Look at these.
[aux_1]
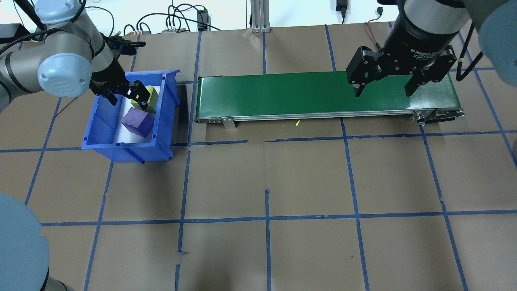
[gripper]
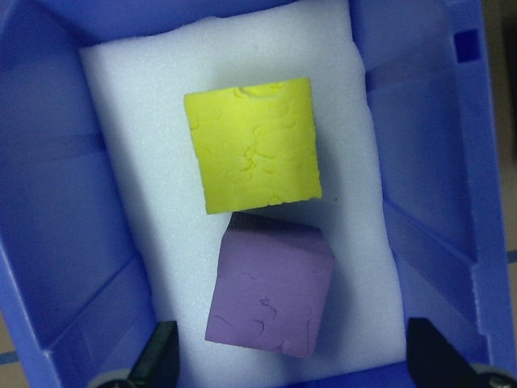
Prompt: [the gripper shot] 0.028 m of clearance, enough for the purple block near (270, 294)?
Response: nope

